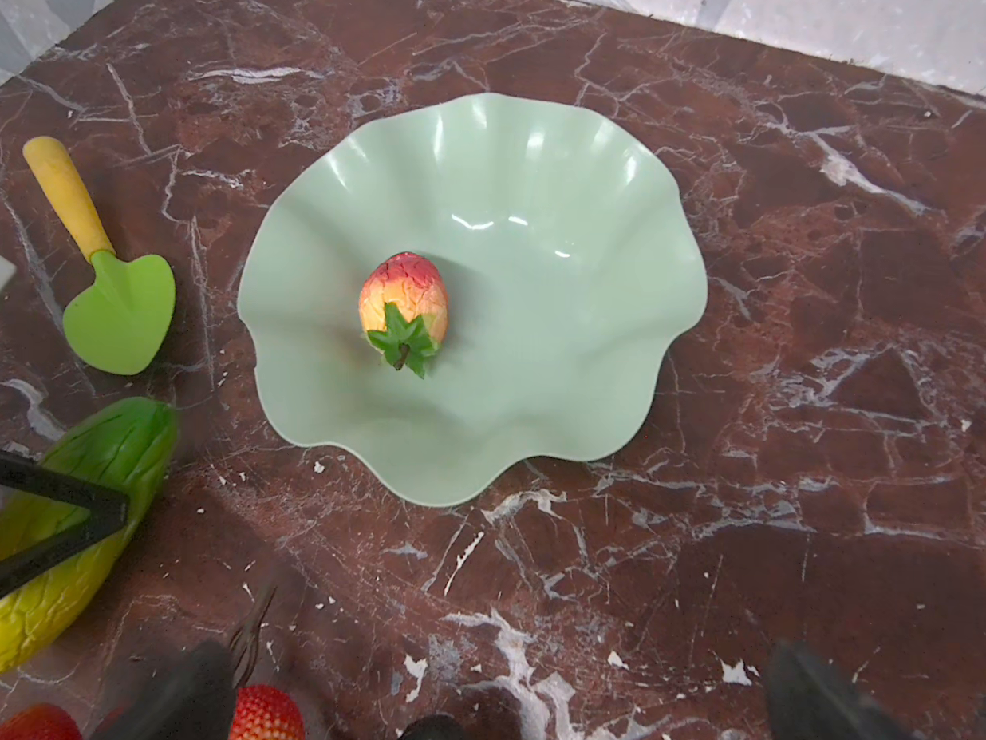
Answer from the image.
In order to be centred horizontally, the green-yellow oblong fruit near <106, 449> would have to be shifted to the right.
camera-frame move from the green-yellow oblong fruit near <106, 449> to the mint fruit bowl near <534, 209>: 8 in to the right, 5 in up and 3 in forward
